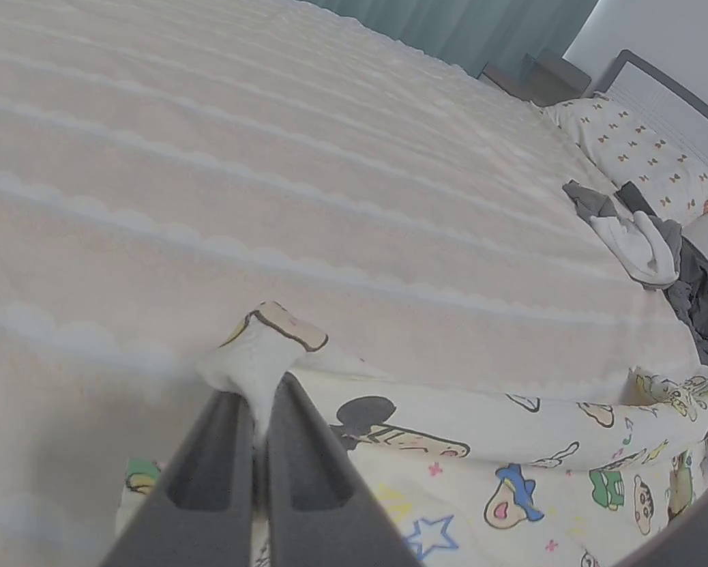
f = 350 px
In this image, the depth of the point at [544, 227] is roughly 479 millimeters.
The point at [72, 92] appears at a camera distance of 198 millimeters.
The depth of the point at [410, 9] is 1133 millimeters.
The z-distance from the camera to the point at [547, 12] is 1330 millimeters.
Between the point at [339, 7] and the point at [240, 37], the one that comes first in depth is the point at [240, 37].
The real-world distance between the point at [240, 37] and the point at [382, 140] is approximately 274 millimeters.
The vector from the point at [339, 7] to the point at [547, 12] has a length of 1078 millimeters.
